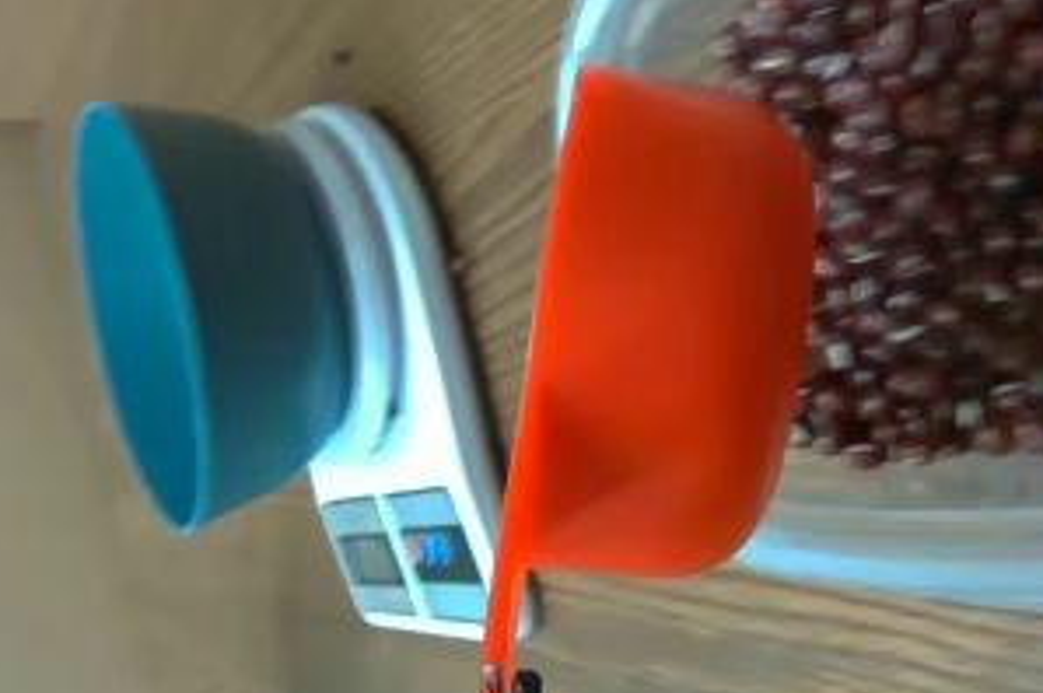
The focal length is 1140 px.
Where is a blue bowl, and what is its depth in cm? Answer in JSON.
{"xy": [208, 250], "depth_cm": 37.0}
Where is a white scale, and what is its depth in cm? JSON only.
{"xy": [404, 463], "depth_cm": 44.1}
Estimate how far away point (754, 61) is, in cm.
21.8
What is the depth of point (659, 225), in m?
0.124
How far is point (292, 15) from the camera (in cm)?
51.1
